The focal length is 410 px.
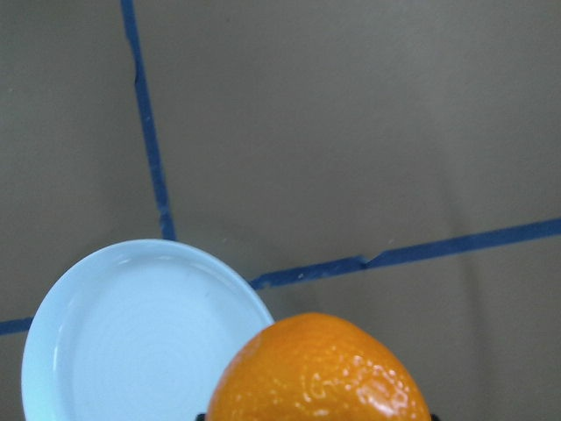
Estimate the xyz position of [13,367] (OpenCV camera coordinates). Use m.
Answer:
(-0.207, 0.122, 0.311)

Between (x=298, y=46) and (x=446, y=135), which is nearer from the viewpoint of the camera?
(x=446, y=135)

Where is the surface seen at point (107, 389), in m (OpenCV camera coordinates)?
(-0.124, 0.129, 0.289)

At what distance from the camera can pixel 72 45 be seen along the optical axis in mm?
324

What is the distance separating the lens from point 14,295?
0.32 m

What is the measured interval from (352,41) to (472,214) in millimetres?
139

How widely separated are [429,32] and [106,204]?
258 millimetres

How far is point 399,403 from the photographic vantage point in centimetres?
14.1

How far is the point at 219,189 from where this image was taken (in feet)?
0.95

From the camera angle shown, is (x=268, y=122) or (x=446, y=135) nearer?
(x=446, y=135)

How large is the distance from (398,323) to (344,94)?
0.507 ft

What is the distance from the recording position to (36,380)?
0.29 m

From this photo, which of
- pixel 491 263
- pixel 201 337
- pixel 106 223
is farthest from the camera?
pixel 106 223

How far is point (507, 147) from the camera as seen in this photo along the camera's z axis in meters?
0.25

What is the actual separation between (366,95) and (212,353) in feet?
0.67

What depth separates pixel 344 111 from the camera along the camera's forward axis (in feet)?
0.90

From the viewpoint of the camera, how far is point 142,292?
0.944 feet

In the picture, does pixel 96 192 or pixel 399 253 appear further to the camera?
pixel 96 192

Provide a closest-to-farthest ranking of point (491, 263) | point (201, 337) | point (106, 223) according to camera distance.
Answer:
point (491, 263) < point (201, 337) < point (106, 223)

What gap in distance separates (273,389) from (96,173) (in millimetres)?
235

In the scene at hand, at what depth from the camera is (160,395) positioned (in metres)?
0.28

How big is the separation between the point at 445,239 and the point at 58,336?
28.0cm

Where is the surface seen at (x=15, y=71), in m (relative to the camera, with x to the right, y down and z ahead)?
(-0.220, -0.114, 0.333)
